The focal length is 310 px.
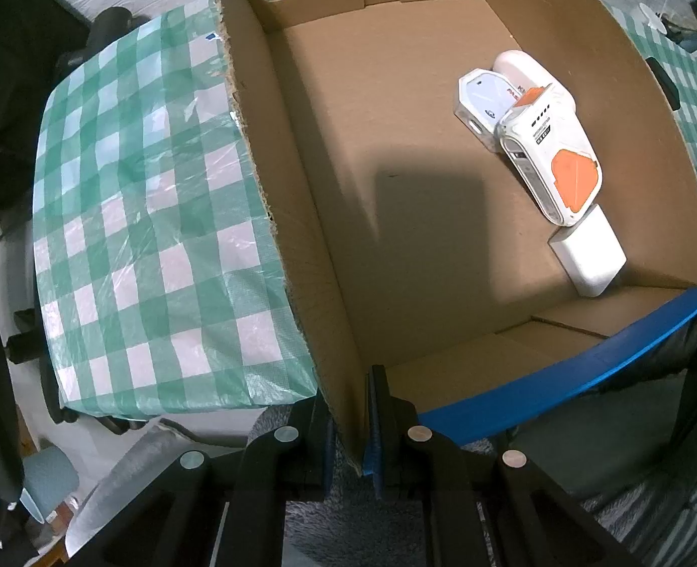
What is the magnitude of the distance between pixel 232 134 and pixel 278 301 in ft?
0.452

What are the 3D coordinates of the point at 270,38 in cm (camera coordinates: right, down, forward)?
(-6.7, -21.3, 20.0)

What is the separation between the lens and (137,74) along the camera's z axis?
0.200m

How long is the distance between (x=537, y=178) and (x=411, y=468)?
176 mm

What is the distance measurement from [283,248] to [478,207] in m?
0.152

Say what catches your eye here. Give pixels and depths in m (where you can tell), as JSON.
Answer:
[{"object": "open cardboard box", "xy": [293, 182]}, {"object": "white block", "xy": [590, 252], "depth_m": 0.165}, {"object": "dark chair", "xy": [112, 26]}]

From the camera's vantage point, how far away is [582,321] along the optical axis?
0.466 feet

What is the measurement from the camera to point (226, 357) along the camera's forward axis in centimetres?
20.9

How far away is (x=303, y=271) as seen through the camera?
111 millimetres

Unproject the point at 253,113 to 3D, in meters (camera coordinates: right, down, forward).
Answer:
(-0.037, -0.067, 0.104)

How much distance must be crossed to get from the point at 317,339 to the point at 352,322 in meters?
0.097

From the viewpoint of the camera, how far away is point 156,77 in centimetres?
20.3

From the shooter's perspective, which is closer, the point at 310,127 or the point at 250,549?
the point at 250,549

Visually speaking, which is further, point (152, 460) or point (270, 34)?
point (152, 460)

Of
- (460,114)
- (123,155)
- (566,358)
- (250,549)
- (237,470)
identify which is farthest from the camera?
(123,155)

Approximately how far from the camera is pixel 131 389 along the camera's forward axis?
0.688 ft

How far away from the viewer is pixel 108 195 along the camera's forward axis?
213 millimetres

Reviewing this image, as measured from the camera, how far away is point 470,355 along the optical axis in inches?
6.45
